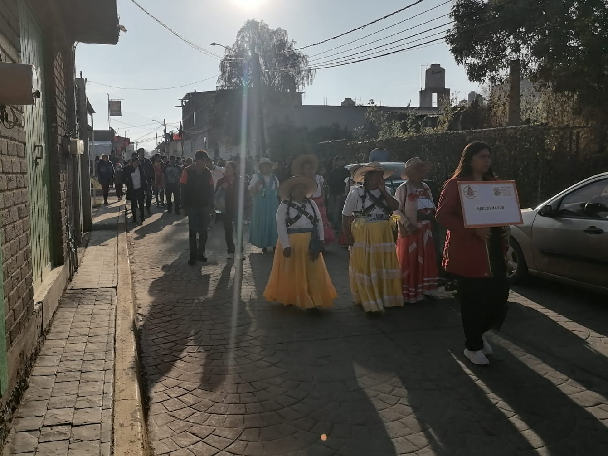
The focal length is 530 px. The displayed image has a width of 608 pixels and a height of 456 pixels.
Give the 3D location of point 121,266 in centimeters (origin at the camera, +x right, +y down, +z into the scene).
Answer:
(-291, 62, 841)

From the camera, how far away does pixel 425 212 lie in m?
6.37

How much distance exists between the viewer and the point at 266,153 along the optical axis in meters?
29.7

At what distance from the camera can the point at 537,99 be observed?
21.8 m

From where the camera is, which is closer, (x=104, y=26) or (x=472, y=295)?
(x=472, y=295)

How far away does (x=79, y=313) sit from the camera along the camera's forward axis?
5763 millimetres

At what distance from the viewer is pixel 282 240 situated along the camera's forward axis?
6092mm

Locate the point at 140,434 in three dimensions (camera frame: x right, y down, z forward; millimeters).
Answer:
(-1034, 1300, 3365)

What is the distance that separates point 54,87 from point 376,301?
4967 mm

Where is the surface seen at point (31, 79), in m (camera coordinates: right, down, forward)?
(-1.41, -0.77, 2.68)

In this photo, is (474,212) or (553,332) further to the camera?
(553,332)

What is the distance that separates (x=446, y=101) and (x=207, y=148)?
31.5 metres

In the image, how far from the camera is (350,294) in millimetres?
7020

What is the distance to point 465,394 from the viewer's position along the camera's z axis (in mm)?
4059

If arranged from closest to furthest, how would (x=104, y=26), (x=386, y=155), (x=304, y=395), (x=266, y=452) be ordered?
1. (x=266, y=452)
2. (x=304, y=395)
3. (x=104, y=26)
4. (x=386, y=155)

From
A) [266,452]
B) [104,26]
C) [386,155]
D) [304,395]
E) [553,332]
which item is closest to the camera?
[266,452]

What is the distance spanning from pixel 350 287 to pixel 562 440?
11.4 feet

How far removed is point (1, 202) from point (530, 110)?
19.7 m

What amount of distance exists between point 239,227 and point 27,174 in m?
4.95

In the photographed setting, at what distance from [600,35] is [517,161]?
3526 millimetres

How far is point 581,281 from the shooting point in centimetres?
609

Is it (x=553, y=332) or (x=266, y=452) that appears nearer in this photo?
(x=266, y=452)

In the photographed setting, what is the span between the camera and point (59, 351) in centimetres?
459
